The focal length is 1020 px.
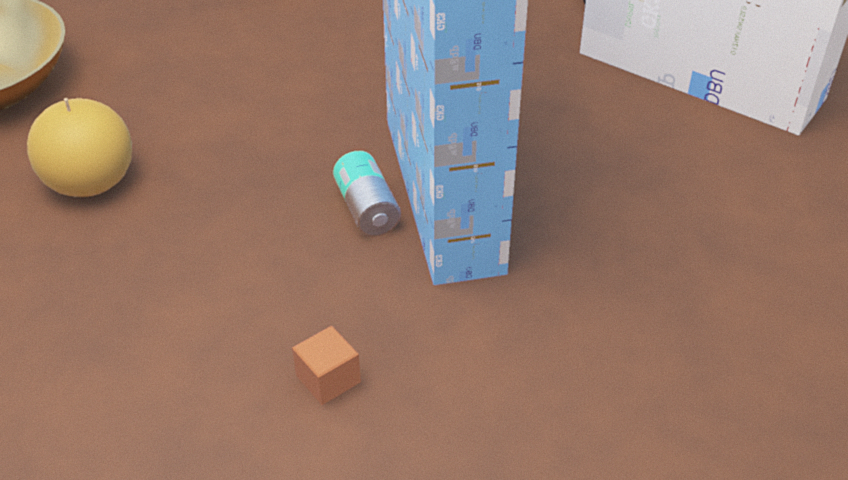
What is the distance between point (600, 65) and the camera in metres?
0.901

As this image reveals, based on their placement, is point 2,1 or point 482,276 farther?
point 2,1

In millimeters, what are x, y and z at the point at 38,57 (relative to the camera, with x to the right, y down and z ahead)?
(-338, -160, 893)

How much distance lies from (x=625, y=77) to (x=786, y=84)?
13.9 cm

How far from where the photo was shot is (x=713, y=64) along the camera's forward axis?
836 millimetres

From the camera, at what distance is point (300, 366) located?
2.077 ft

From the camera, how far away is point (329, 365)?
2.030 feet

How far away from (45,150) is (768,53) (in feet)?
1.817

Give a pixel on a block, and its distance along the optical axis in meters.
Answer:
(326, 365), 0.619 meters

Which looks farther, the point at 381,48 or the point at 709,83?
the point at 381,48

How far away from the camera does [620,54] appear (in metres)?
0.887

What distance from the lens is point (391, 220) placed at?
73.7 cm

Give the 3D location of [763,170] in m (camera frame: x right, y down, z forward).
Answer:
(0.266, -0.054, 0.796)

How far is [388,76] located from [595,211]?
0.629ft

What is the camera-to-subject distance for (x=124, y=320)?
686mm

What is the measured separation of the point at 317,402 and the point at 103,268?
199 mm

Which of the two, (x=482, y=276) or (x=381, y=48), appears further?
(x=381, y=48)

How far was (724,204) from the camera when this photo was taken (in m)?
0.767
